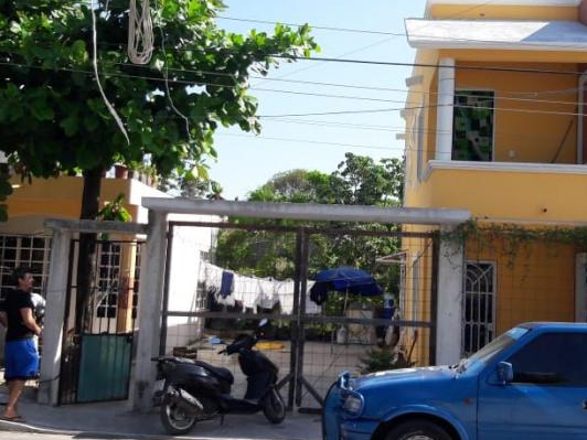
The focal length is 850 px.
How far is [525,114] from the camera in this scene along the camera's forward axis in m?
15.9

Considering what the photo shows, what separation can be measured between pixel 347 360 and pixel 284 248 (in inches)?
76.4

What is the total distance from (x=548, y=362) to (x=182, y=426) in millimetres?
4837

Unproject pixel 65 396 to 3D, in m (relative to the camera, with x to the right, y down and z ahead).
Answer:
(-3.16, 2.46, 12.18)

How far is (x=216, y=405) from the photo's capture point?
1074 centimetres

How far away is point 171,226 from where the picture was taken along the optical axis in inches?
478

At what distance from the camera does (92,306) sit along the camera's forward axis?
42.6 feet

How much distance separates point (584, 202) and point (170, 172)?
658 centimetres

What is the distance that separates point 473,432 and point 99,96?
7.02 meters

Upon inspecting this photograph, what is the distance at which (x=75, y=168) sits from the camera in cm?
1252

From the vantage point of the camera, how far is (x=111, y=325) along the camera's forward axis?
17.1 m

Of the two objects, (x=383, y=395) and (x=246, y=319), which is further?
(x=246, y=319)

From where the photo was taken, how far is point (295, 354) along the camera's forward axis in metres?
11.8

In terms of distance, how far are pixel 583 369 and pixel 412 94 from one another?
13943 millimetres

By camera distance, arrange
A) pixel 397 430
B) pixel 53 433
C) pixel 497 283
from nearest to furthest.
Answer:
pixel 397 430
pixel 53 433
pixel 497 283

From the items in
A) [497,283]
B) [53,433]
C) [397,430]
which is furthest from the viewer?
[497,283]

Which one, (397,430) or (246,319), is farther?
(246,319)

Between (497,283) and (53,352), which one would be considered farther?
(497,283)

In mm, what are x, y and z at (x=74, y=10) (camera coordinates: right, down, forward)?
(-3157, -3031, 12506)

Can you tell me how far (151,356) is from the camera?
39.4ft

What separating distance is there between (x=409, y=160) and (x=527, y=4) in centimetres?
571

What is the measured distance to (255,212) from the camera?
38.4 feet

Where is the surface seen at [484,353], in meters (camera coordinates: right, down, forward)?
(1.87, 1.31, 8.29)
